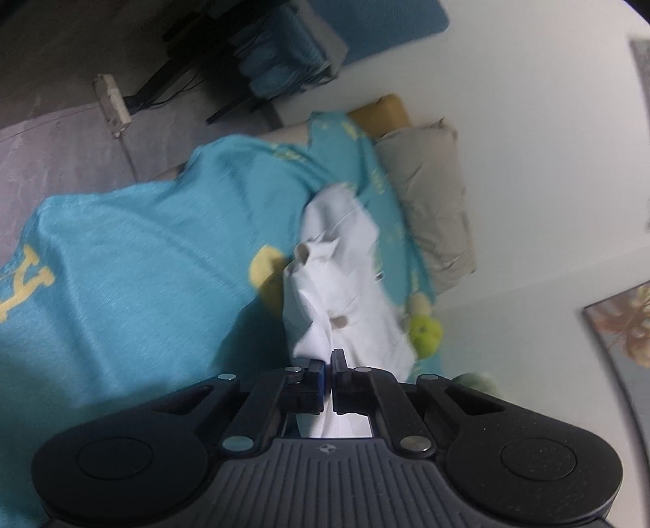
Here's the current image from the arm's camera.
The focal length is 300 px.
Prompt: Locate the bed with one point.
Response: [142, 264]

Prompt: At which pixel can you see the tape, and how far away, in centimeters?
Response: tape not found

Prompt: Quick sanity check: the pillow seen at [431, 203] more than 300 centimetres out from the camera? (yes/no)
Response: no

